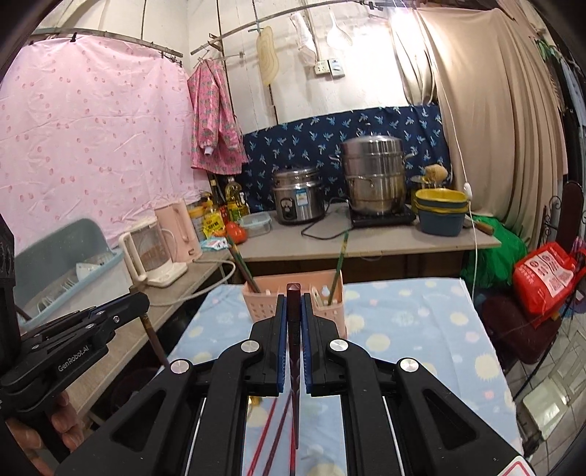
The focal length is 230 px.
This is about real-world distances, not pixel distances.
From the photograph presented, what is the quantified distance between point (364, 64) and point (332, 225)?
3.325 ft

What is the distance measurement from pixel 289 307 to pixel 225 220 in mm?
1207

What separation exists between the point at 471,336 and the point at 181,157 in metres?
1.440

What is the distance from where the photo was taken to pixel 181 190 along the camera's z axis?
1.139 metres

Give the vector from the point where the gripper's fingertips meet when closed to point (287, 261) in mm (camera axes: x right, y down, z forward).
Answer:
(-31, 28, 800)

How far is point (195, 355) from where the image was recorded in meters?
0.453

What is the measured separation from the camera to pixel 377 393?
5.3 centimetres

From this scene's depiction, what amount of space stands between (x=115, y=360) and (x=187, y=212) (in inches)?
21.41

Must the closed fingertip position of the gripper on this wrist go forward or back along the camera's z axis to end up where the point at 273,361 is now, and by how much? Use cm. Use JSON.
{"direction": "back", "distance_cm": 5.6}

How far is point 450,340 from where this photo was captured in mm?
348

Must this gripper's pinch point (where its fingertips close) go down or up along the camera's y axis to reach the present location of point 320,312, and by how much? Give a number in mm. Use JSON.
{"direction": "down", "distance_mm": 82}

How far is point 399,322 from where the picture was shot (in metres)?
0.444

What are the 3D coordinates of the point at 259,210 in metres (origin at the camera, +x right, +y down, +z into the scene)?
(-0.233, -0.239, 1.496)

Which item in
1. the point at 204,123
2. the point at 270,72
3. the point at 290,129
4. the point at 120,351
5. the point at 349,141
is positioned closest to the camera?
the point at 120,351

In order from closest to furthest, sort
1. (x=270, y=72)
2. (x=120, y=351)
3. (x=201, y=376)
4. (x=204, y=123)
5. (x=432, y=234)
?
1. (x=201, y=376)
2. (x=120, y=351)
3. (x=432, y=234)
4. (x=270, y=72)
5. (x=204, y=123)

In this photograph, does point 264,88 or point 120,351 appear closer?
point 120,351

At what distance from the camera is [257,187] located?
4.564 feet

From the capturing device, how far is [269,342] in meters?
0.083

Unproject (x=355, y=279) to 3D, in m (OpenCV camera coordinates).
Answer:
(0.249, 0.135, 0.903)

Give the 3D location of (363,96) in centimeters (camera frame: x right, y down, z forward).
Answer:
(40.7, -88.1, 108.0)

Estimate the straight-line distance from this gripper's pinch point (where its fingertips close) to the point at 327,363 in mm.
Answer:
58

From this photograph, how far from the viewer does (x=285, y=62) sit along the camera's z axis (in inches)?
42.28

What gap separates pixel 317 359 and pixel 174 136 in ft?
4.407

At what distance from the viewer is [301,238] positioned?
92.8 cm

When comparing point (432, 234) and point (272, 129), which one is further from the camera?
point (272, 129)

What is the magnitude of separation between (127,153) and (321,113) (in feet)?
3.511
